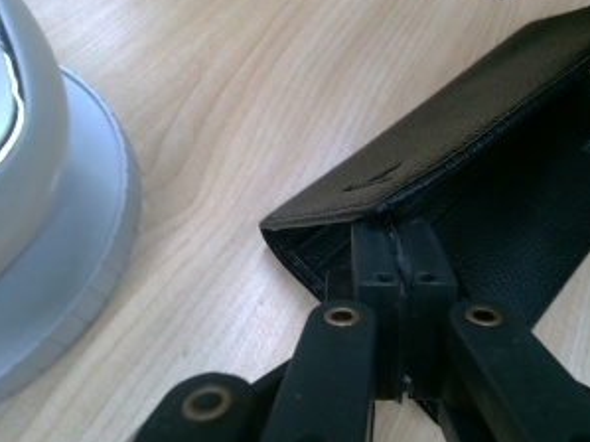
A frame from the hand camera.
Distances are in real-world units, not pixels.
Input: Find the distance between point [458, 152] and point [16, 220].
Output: 12 cm.
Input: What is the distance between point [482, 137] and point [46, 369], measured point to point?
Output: 16 cm.
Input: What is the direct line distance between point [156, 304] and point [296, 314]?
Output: 5 cm.
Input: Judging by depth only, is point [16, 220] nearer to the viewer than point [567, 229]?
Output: Yes.
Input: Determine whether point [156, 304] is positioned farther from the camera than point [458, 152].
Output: Yes.
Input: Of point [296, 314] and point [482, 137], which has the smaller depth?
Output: Point [482, 137].
